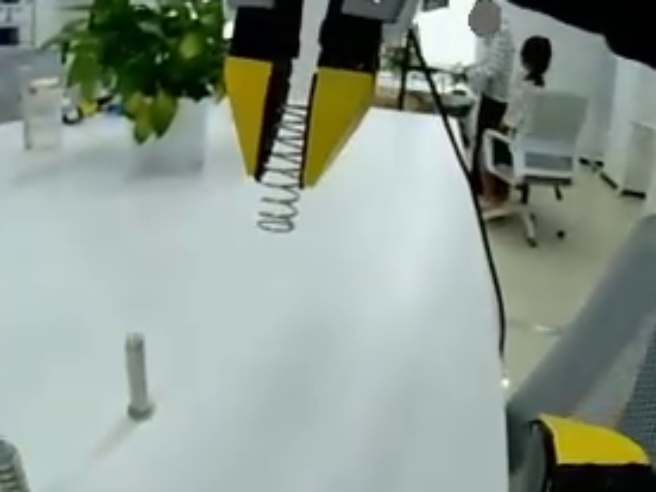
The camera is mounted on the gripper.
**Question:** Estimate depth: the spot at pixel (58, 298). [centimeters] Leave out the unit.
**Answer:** 40.0

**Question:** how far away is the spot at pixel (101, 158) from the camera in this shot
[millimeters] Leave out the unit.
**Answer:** 878

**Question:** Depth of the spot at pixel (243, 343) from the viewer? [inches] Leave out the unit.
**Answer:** 15.2

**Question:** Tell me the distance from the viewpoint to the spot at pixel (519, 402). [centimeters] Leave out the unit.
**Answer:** 33.9

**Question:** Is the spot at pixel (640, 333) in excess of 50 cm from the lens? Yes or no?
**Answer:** no

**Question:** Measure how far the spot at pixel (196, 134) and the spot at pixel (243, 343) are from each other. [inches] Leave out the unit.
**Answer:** 21.8

